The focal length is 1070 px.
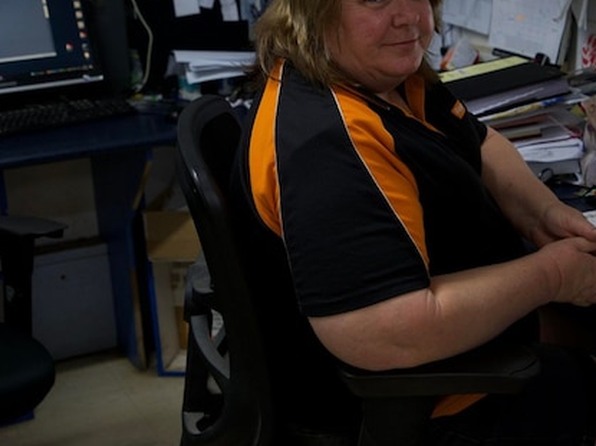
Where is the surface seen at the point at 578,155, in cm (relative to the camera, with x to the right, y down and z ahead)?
(57, -14, 215)

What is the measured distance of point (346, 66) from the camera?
1560 millimetres

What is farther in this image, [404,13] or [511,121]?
[511,121]

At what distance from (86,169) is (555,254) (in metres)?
2.01

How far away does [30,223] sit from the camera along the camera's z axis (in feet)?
7.64

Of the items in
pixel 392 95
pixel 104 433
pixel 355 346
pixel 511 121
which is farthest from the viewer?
pixel 104 433

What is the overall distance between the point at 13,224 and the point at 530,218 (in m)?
1.10

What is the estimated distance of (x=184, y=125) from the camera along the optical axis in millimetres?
1491

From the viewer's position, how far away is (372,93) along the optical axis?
1.57m

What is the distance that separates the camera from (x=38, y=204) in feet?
10.6

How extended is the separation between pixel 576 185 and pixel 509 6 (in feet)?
2.01

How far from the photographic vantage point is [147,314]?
313cm

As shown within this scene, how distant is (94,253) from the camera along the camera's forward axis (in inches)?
128

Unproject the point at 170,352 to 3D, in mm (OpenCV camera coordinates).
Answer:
(-358, 364, 3096)

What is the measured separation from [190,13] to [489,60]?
106cm

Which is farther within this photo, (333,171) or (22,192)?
(22,192)

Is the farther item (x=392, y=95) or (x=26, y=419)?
(x=26, y=419)

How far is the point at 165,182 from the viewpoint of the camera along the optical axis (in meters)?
3.30

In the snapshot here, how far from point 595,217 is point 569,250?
0.44 meters

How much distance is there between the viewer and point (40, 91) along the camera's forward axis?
120 inches

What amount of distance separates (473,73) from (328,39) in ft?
2.81

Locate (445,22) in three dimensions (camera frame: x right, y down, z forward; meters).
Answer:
(0.40, -0.54, 2.86)

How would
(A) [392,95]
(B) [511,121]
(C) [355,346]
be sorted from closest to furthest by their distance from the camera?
(C) [355,346], (A) [392,95], (B) [511,121]
